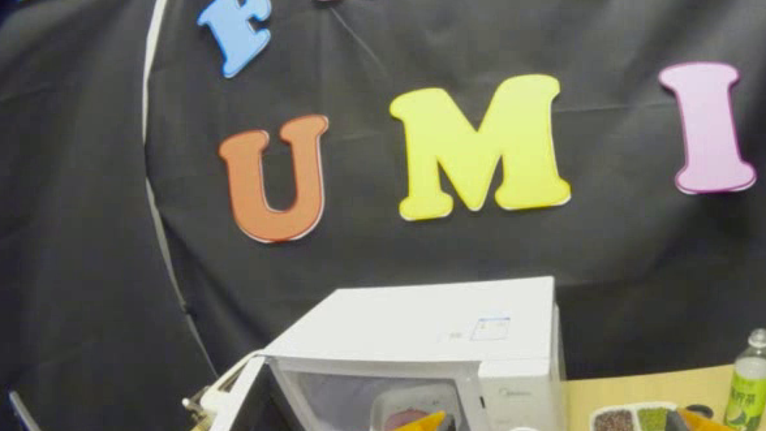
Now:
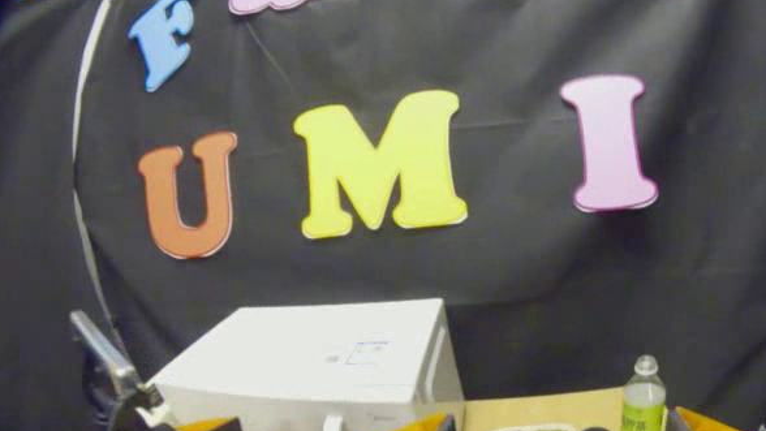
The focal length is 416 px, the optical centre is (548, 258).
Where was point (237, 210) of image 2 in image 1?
[330, 192]
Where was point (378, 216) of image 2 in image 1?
[480, 198]
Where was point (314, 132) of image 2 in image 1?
[412, 114]
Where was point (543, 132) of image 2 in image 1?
[643, 116]
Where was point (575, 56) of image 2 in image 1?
[670, 44]
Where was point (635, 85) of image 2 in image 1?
[730, 72]
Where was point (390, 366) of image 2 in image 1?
[516, 341]
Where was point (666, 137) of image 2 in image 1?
[760, 123]
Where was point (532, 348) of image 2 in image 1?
[630, 329]
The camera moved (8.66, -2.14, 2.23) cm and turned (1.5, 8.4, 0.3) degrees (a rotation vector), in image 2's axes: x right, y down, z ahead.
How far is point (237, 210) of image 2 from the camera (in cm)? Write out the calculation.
In image 1: (330, 192)
Lens distortion: too large to triangulate
Depth by eye ≈ 72.8 cm
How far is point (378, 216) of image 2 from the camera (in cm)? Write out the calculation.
In image 1: (480, 198)
Lens distortion: too large to triangulate
Depth by eye ≈ 79.9 cm
